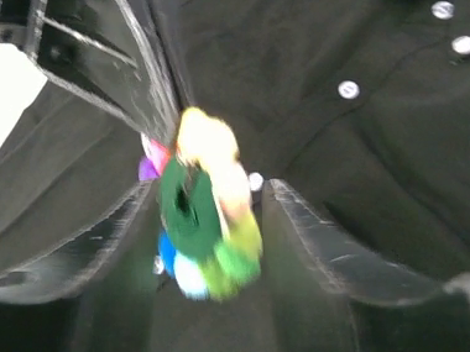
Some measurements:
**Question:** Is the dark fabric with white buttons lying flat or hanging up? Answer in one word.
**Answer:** Unclear

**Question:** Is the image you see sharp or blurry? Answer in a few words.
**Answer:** Blurry, especially up close

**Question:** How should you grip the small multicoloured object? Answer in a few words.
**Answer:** Gently, without snagging the fabric

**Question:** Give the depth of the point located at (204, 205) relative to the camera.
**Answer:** 169 mm

